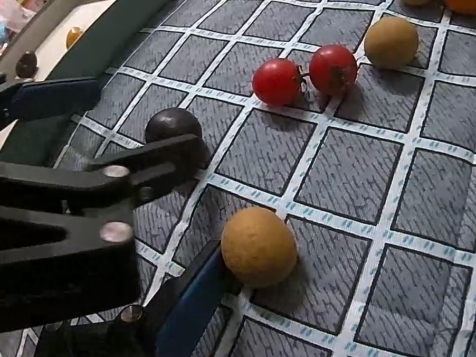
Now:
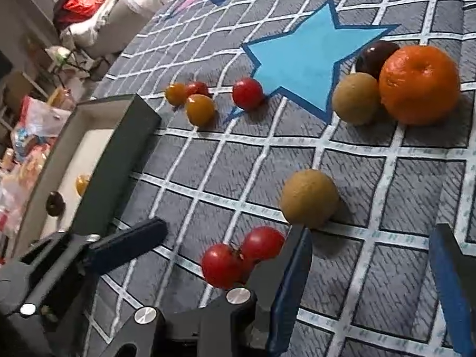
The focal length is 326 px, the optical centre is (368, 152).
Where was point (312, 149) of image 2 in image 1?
[371, 12]
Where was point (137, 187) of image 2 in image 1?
[150, 37]
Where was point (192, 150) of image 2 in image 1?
[227, 7]
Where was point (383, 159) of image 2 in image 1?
[436, 29]
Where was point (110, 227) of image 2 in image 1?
[102, 75]
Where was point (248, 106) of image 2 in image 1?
out of view
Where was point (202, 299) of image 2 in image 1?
[233, 124]
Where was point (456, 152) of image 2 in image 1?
out of view
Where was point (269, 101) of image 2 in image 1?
out of view
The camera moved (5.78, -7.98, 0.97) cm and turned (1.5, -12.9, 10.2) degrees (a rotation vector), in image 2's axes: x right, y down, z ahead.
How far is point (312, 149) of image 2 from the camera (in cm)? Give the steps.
Match in image 1: (371, 12)
Lens distortion: too large to triangulate
Depth ≈ 17.3 cm
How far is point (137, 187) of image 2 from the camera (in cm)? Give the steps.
Match in image 1: (150, 37)
Lens distortion: too large to triangulate
Depth ≈ 20.8 cm
